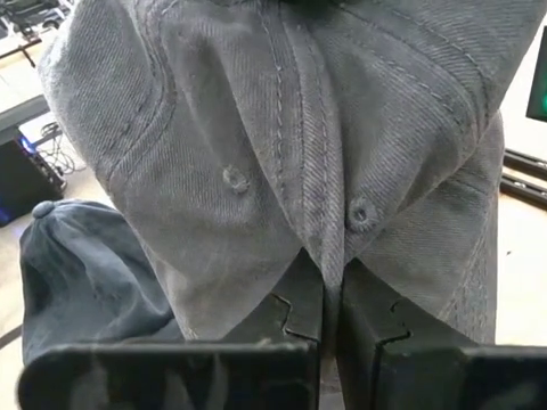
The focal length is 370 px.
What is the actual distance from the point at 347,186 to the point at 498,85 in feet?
0.149

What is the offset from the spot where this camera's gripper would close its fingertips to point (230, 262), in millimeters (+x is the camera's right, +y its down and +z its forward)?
(-28, -2, 6)

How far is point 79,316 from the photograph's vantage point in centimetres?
25.0

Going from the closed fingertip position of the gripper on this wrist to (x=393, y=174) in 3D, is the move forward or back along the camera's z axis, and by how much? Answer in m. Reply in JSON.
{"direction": "back", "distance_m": 0.020}

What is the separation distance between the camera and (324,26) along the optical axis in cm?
9.2

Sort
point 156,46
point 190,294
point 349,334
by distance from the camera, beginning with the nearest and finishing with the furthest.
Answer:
point 349,334 < point 156,46 < point 190,294

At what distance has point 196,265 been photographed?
11.9 centimetres

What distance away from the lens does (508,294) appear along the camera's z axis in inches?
16.21

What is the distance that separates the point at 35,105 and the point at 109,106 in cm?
293.9

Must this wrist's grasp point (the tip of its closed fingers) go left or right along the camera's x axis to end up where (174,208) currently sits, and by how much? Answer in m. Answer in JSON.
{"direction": "left", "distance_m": 0.044}

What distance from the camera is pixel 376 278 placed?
81 millimetres

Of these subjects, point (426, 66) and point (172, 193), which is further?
point (172, 193)

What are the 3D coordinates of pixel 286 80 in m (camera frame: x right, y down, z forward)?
(0.003, -0.030, 0.089)

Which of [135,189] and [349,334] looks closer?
[349,334]

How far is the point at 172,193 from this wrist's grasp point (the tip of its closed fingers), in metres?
0.050

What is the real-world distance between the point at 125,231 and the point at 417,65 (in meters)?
0.235

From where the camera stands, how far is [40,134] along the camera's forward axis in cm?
269.5

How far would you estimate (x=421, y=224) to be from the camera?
0.110 metres

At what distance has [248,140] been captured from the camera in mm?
100

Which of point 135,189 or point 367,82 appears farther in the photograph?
point 135,189

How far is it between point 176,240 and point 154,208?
12 millimetres

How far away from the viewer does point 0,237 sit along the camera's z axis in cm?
244.2

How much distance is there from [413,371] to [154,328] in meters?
0.223

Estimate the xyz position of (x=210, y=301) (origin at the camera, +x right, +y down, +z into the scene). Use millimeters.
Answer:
(-21, 32, 125)

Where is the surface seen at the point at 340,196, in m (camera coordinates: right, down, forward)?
(0.016, -0.002, 0.088)

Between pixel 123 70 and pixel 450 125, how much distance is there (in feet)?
0.290

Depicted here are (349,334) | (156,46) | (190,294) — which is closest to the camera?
(349,334)
